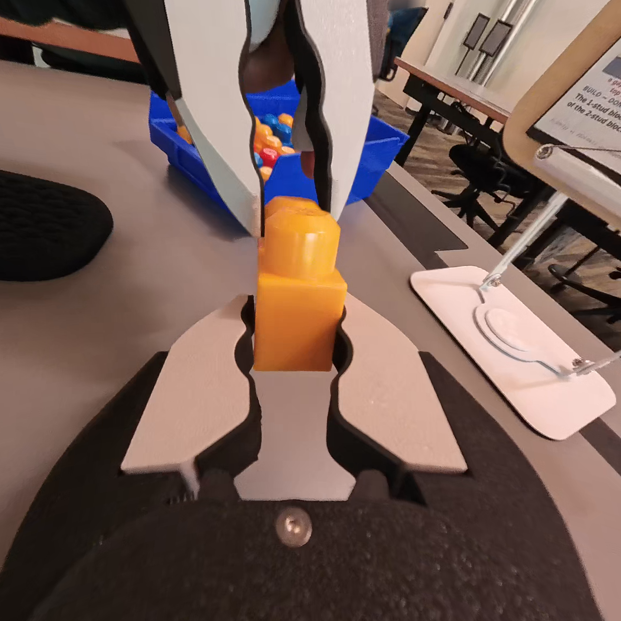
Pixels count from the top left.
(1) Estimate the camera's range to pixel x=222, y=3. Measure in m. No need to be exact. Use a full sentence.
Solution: The camera sees pixel x=222, y=3 at a depth of 0.10 meters.
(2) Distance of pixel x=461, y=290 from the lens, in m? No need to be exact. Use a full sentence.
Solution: Seen from the camera, pixel x=461, y=290 lies at a depth of 0.41 meters.
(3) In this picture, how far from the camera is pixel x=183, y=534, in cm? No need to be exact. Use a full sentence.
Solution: In this image, the depth of pixel x=183, y=534 is roughly 5 centimeters.
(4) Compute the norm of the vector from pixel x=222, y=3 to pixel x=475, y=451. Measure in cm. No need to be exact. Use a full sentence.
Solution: The 3D distance between pixel x=222, y=3 and pixel x=475, y=451 comes to 15 centimeters.
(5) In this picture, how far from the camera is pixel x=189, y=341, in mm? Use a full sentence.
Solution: In this image, the depth of pixel x=189, y=341 is roughly 95 millimeters.
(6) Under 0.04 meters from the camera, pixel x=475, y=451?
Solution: nope
